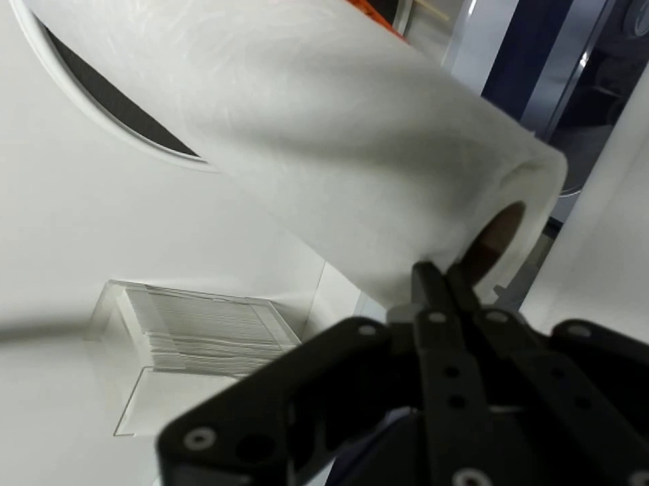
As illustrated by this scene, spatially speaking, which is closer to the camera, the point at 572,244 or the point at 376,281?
the point at 376,281

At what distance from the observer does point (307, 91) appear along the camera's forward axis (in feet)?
0.529

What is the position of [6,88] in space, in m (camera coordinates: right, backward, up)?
(-0.305, -0.492, 0.149)

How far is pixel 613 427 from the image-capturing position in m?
0.078

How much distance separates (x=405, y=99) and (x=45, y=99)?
19.01 inches

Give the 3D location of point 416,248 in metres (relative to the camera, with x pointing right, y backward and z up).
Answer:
(0.031, -0.165, -0.002)

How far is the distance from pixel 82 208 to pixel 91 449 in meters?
0.433

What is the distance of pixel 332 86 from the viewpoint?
15.9 cm

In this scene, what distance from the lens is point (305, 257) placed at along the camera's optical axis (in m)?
0.836

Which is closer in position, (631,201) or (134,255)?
(631,201)

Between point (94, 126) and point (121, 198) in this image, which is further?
point (121, 198)

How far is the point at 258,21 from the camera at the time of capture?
0.164m

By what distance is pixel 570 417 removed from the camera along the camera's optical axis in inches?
3.24

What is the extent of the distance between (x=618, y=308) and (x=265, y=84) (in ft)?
1.760

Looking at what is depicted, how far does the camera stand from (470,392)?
90mm

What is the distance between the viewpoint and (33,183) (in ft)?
1.811

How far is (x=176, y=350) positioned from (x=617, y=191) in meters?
0.545

